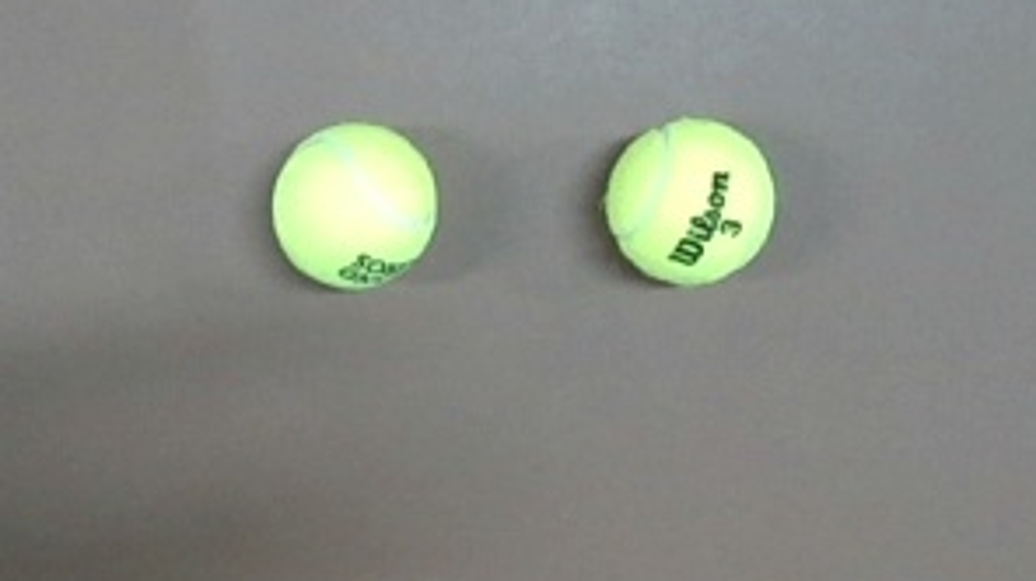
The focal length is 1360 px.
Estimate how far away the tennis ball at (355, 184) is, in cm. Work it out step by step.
True span ≈ 6.6 cm
Edge pixels: (355, 124), (355, 288)
Span in the image = 288 − 124 = 164 px
Distance = focal length × true span / span in the image = 1360 × 6.6 / 164 = 54.7 cm
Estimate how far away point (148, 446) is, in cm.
61.2
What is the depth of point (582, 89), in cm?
58.3
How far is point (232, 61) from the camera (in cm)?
58.2
